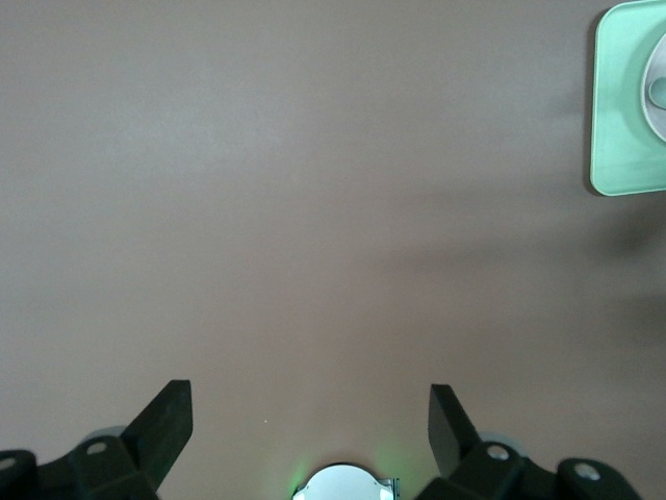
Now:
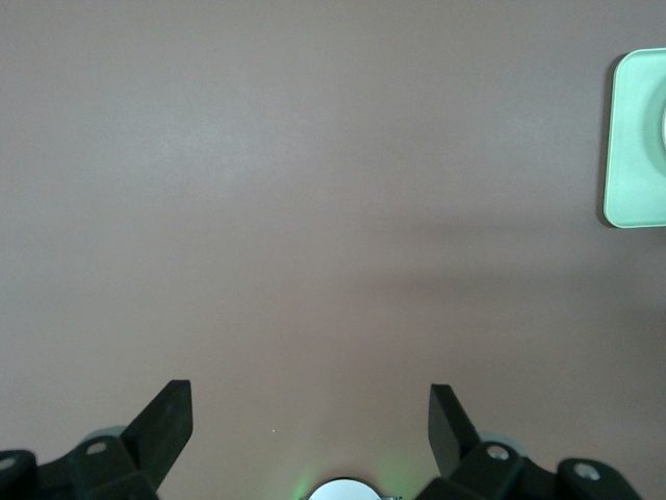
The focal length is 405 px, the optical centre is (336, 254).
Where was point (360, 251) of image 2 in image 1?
[340, 236]
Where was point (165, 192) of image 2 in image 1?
[135, 188]
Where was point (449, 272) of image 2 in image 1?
[433, 252]
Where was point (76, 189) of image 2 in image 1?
[42, 191]
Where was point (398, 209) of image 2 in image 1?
[376, 191]
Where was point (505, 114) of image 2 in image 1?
[482, 82]
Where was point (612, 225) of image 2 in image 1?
[599, 193]
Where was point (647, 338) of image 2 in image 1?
[640, 306]
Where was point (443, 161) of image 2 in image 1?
[420, 137]
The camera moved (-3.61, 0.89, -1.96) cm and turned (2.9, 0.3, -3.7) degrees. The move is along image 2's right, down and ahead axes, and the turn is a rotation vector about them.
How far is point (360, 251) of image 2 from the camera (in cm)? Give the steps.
In image 1: (340, 236)
Lens distortion: small
Without the rotation = (340, 236) rotated by (-2.9, -0.3, 3.7) degrees = (338, 257)
Disparity in x = 338 - 360 = -22 px
Pixels from centre = 338 - 336 = 2 px
Depth = (focal length × move right - pixels from centre × move ahead) / disparity = (405 × (-3.61) - 2 × (-1.96)) / (-22) = (-1462.05 - (-3.92)) / (-22) = -1458.13 / (-22) = 66.3 cm
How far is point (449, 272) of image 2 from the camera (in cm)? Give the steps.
In image 1: (433, 252)
Lens distortion: small
Without the rotation = (433, 252) rotated by (-2.9, -0.3, 3.7) degrees = (430, 279)
Disparity in x = 430 - 449 = -19 px
Pixels from centre = 430 - 336 = 94 px
Depth = (focal length × move right - pixels from centre × move ahead) / disparity = (405 × (-3.61) - 94 × (-1.96)) / (-19) = (-1462.05 - (-184.24)) / (-19) = -1277.81 / (-19) = 67.3 cm
